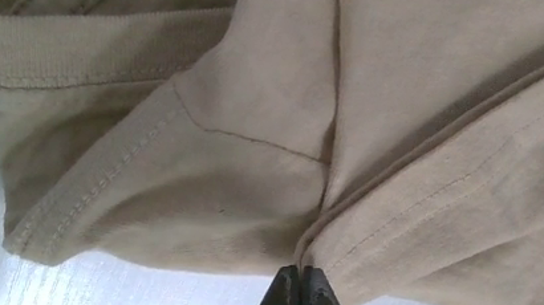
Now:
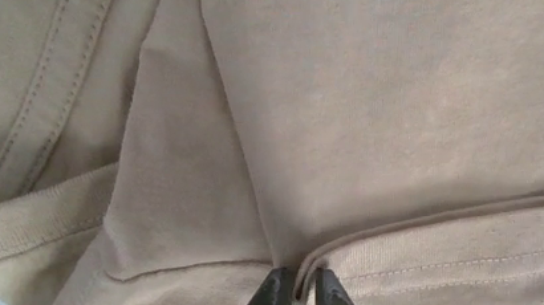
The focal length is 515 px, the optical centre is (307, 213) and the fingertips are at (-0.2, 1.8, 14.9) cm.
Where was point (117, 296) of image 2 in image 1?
[182, 151]
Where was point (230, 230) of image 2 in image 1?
[305, 112]
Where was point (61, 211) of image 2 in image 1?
[119, 49]
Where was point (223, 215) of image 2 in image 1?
[306, 94]
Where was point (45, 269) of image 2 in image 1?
[68, 120]
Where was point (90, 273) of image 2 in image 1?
[163, 115]
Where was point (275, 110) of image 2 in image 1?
out of view
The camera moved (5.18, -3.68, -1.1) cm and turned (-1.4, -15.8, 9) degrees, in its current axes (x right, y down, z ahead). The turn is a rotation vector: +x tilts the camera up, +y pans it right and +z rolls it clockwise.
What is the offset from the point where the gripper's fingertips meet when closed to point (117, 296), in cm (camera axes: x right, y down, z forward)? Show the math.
In image 1: (182, 151)
Lens distortion: small
With the camera's turn undone = (182, 151) rotated by (1.4, 15.8, -9) degrees = (317, 149)
Disparity in x = 317 - 117 = 200 px
Pixels from centre = 317 - 307 = 10 px
Depth = (focal length × move right - pixels from centre × move ahead) / disparity = (515 × 5.18 - 10 × (-1.1)) / 200 = (2667.7 - (-11)) / 200 = 2678.7 / 200 = 13.4 cm
Right of the camera = (x - centre x) × depth / focal length = (117 - 307) × 13.4 / 515 = -4.9 cm
Down from the camera = (y - centre y) × depth / focal length = (296 - 213) × 13.4 / 515 = 2.2 cm
From the fingertips = (right, down, depth) - fingertips = (-4.9, 2.2, 13.4) - (-0.2, 1.8, 14.9) = (-4.7, 0.4, -1.5) cm
Is that point where the fingertips would close? maybe
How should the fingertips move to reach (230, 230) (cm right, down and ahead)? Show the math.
In image 1: (305, 112)
Lens distortion: small
With the camera's turn undone = (305, 112) rotated by (1.4, 15.8, -9) degrees = (433, 85)
Disparity in x = 433 - 230 = 203 px
Pixels from centre = 433 - 307 = 126 px
Depth = (focal length × move right - pixels from centre × move ahead) / disparity = (515 × 5.18 - 126 × (-1.1)) / 203 = (2667.7 - (-138.6)) / 203 = 2806.3 / 203 = 13.8 cm
Right of the camera = (x - centre x) × depth / focal length = (230 - 307) × 13.8 / 515 = -2.1 cm
Down from the camera = (y - centre y) × depth / focal length = (230 - 213) × 13.8 / 515 = 0.5 cm
From the fingertips = (right, down, depth) - fingertips = (-2.1, 0.5, 13.8) - (-0.2, 1.8, 14.9) = (-1.9, -1.3, -1.1) cm
Is that point where the fingertips would close? maybe
